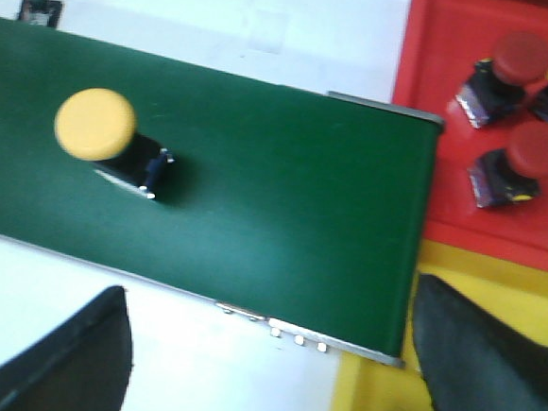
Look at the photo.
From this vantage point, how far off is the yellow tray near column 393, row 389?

0.33 meters

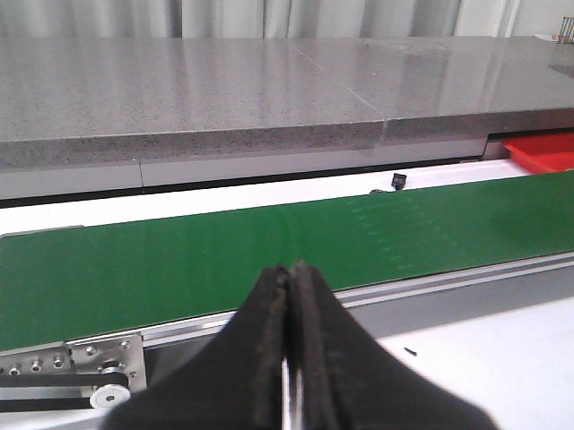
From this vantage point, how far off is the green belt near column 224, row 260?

0.42 meters

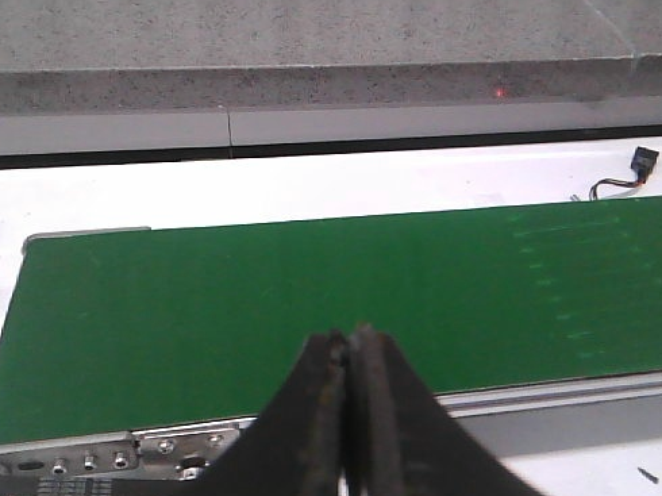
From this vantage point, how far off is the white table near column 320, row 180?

0.60 meters

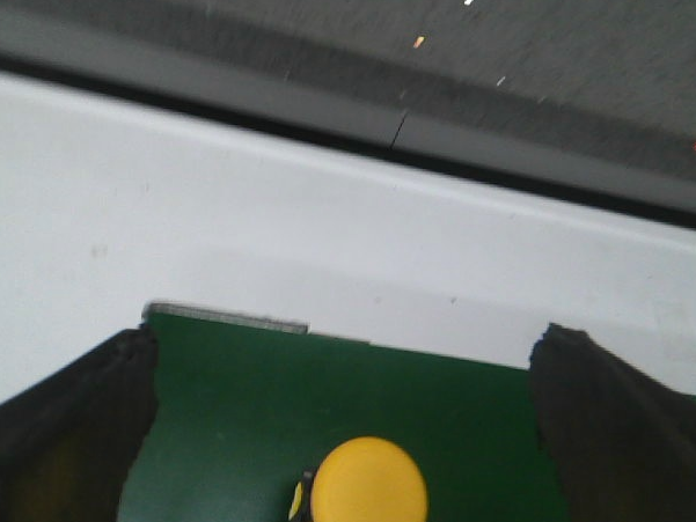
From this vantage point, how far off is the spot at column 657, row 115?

0.37 meters

